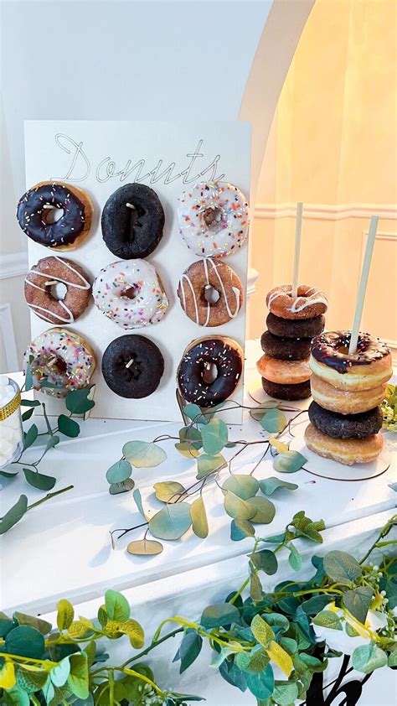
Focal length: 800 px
What's the minimum gripper opening that fits around the white glazed donut with sprinkles at (x=213, y=219)? Measure in mm. About 93 mm.
What's the span of the glazed donut at (x=343, y=447) along its longest direction? Measure in mm. About 89 mm.
How wide does the white donut wall board at (x=172, y=256) measure? Measure in mm. About 277 mm.
Range to the donut stand base at (x=333, y=465)? Measure in mm. About 945 mm.
How far should the jaws open to grab the donut stand base at (x=333, y=465)? Measure in mm. About 113 mm.
